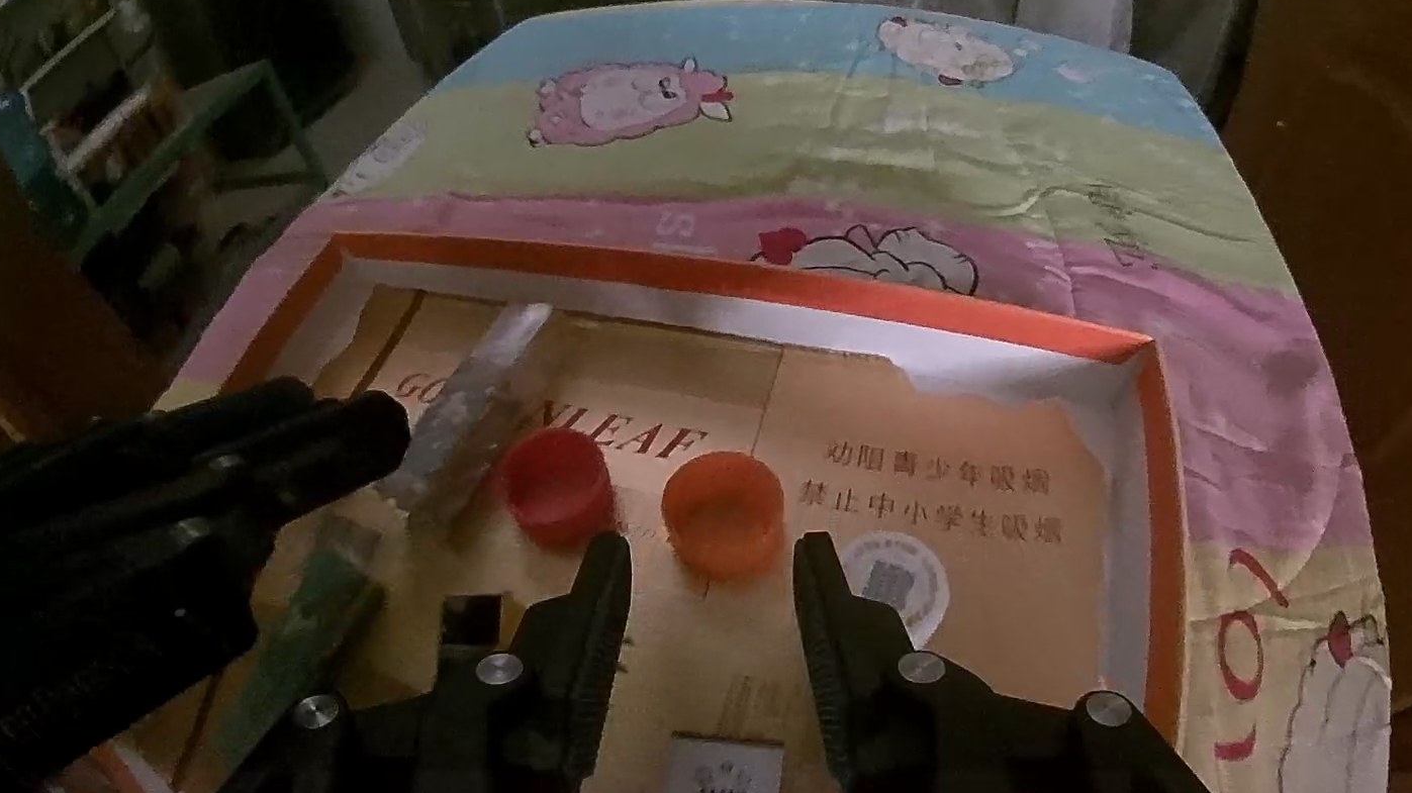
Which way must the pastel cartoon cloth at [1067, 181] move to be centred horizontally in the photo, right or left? left
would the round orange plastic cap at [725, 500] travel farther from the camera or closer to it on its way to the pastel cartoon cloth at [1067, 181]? farther
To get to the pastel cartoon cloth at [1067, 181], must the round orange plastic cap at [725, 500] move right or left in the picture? right
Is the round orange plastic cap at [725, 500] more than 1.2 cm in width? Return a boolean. true
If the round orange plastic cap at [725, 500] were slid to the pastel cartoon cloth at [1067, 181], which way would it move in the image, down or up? up
